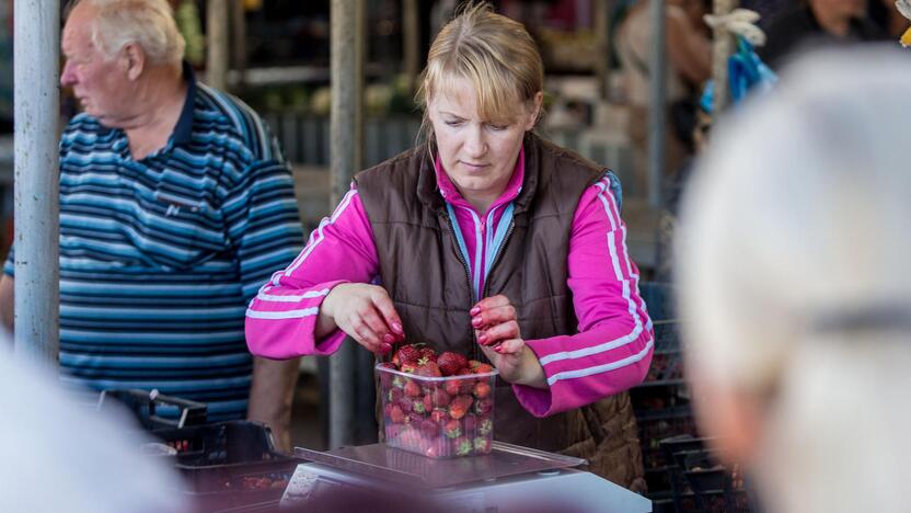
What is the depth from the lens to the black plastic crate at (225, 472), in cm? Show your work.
Edges: (152, 434), (298, 461)
True span across the line of sight ≈ 29.3 cm
Span in the image = √((298 - 152)² + (461 - 434)²) = 148 px
Focal length ≈ 1360 px
Depth = focal length · true span / span in the image = 1360 · 29.3 / 148 = 269.2 cm
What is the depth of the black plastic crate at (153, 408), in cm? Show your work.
Edges: (101, 400), (194, 401)
True span across the line of sight ≈ 21.5 cm
Span in the image = √((194 - 101)² + (401 - 400)²) = 93 px
Depth = focal length · true span / span in the image = 1360 · 21.5 / 93 = 314.4 cm
